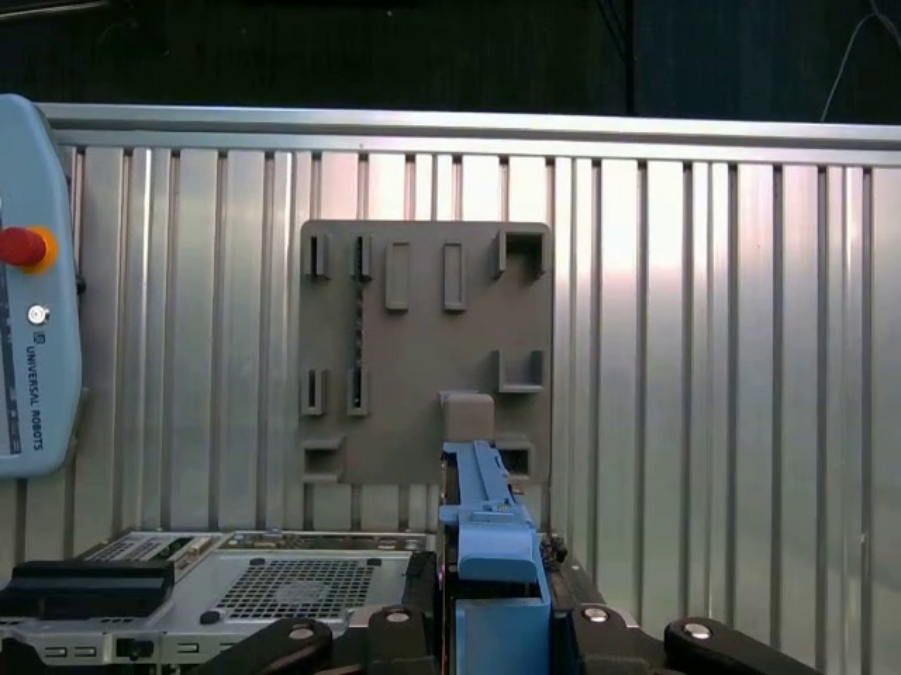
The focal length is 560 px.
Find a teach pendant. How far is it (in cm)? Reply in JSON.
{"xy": [30, 280], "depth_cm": 41.9}
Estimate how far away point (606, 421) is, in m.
0.47
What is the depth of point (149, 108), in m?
0.46
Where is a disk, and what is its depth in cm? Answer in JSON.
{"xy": [490, 521], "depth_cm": 14.2}
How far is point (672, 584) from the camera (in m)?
0.47
